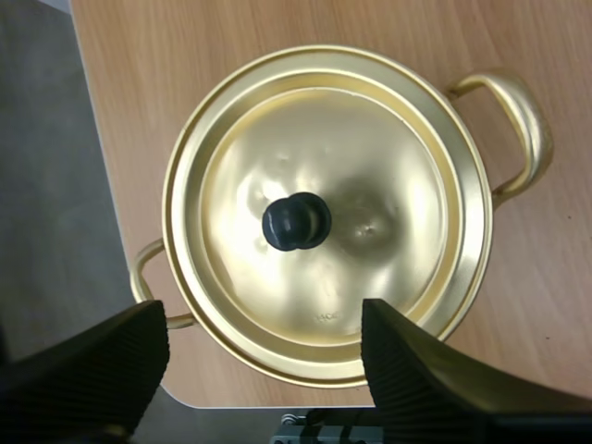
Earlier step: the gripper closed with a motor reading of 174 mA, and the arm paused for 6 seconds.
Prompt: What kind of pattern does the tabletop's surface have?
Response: The tabletop has a wood grain pattern.

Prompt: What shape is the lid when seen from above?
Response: Round

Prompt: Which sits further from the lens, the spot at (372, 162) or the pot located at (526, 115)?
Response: spot at (372, 162)

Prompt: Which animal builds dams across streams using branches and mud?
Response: The beaver

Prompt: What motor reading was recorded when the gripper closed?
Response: The motor reading was 174 mA.

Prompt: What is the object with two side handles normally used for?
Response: It is normally used for cooking food, such as soup or noodles.

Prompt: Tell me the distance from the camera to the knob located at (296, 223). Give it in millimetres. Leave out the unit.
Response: 153

